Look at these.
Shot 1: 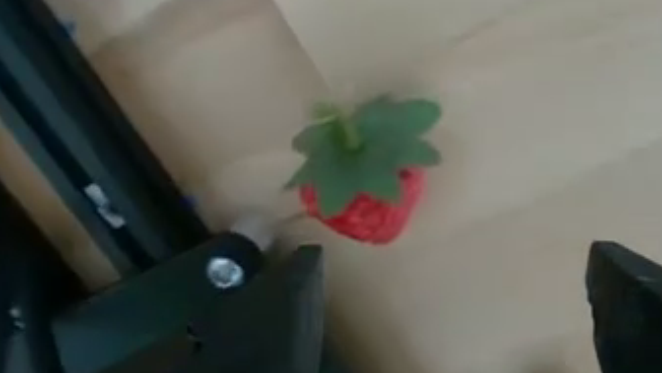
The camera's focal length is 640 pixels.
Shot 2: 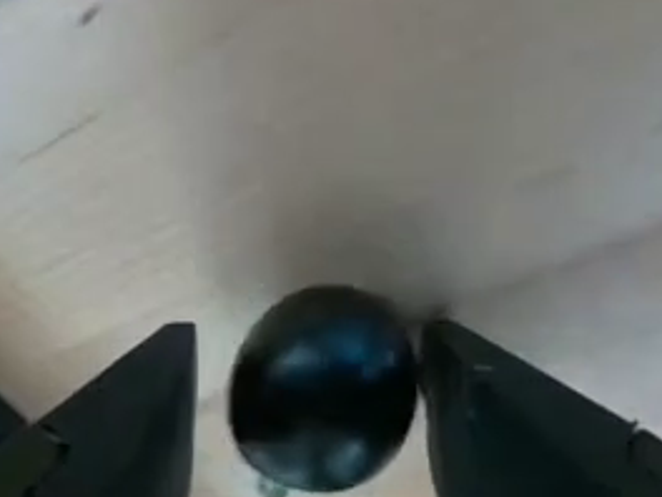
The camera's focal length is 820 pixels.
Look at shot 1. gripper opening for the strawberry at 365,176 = 3.1 cm
